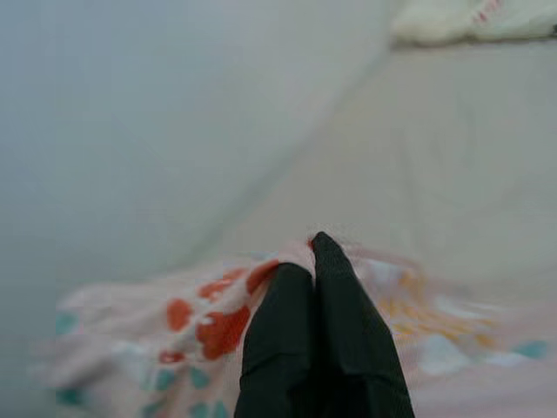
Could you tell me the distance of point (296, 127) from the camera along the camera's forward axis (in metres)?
0.88

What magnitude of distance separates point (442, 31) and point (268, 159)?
0.53 m

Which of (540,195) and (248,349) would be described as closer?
(248,349)

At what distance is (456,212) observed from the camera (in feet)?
1.89

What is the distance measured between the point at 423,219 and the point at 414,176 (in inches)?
4.37

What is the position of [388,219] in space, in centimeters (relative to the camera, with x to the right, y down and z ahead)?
(19.9, 1.7, 64.5)

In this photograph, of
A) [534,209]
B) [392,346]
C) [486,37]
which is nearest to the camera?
[392,346]

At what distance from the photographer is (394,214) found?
0.64 metres

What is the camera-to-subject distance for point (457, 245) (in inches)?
21.27

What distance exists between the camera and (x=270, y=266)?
0.10 m

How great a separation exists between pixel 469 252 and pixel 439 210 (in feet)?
0.33

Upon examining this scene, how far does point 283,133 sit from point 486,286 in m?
0.56

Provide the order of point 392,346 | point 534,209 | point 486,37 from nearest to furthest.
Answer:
point 392,346 → point 534,209 → point 486,37

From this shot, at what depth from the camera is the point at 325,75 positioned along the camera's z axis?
0.88 metres

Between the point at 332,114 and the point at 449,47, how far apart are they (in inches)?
12.68

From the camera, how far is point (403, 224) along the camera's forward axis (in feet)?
2.04

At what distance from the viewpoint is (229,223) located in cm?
86.7

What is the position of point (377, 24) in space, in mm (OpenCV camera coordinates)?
(255, -483, 913)

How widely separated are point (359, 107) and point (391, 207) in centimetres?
39.2

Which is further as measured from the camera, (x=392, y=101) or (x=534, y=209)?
(x=392, y=101)

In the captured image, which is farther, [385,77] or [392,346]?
[385,77]

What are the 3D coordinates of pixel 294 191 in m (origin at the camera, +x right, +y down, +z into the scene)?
(0.036, -0.045, 0.863)

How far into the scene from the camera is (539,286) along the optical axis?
1.456ft
